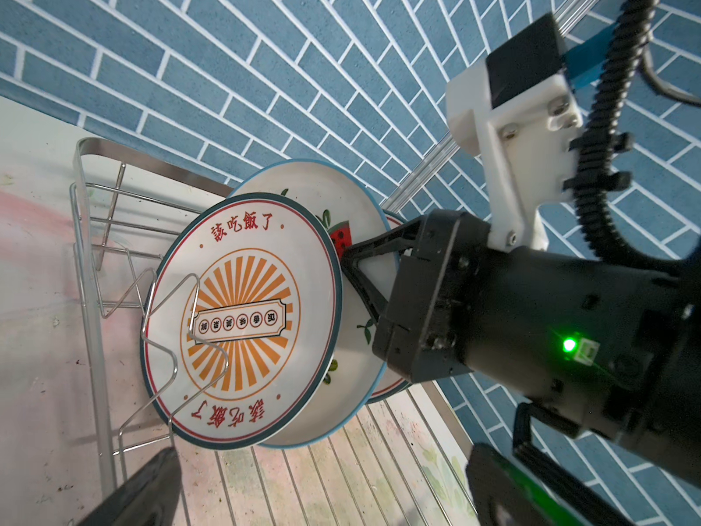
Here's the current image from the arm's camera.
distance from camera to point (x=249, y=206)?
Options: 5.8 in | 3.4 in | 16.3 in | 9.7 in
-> 9.7 in
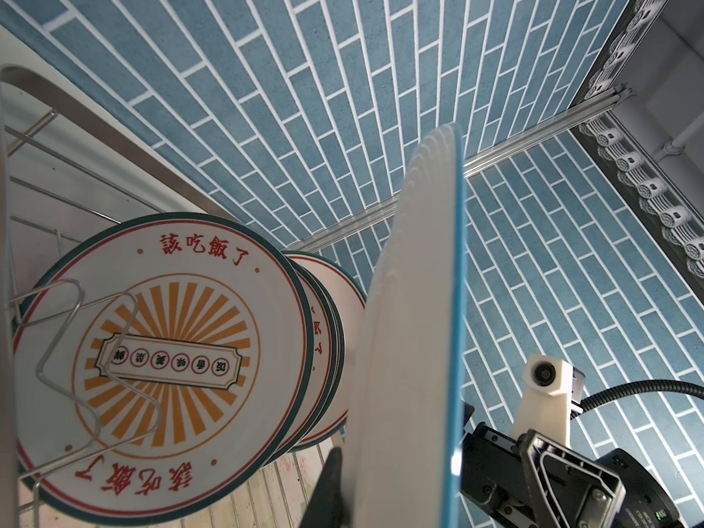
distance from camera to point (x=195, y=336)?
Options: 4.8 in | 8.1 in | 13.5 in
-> 8.1 in
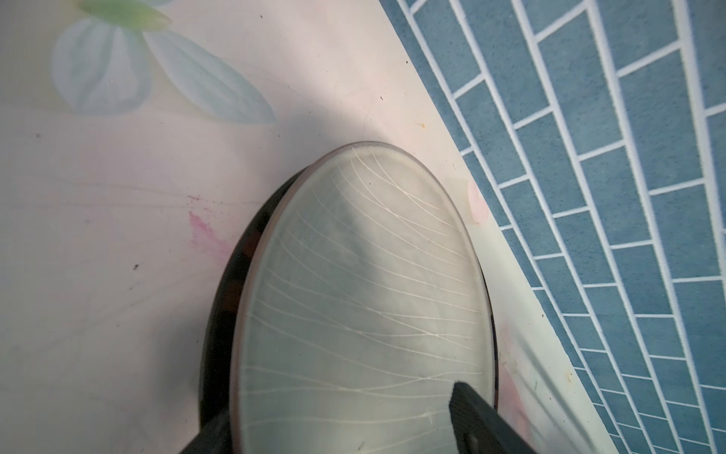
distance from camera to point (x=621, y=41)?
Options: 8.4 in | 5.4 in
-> 8.4 in
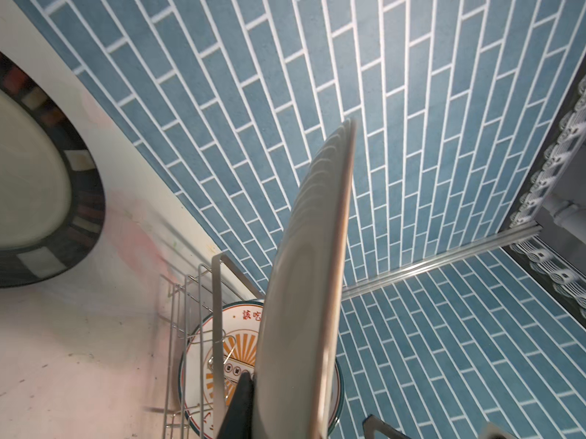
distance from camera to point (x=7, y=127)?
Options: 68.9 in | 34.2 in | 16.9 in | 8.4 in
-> 8.4 in
